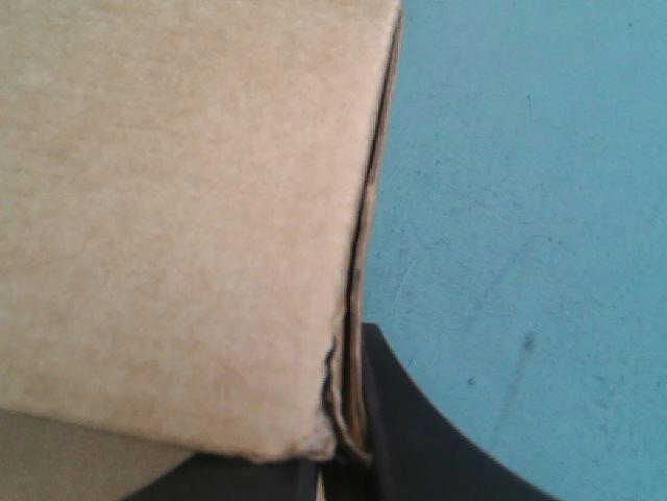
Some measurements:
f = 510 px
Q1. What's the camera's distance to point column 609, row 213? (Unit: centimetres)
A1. Somewhere near 29.5 cm.

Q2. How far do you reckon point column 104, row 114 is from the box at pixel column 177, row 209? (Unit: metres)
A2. About 0.023 m, straight-line.

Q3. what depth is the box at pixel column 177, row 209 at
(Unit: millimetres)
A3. Looks like 86 mm.

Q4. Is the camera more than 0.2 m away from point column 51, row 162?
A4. No

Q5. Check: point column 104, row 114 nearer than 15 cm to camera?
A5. Yes

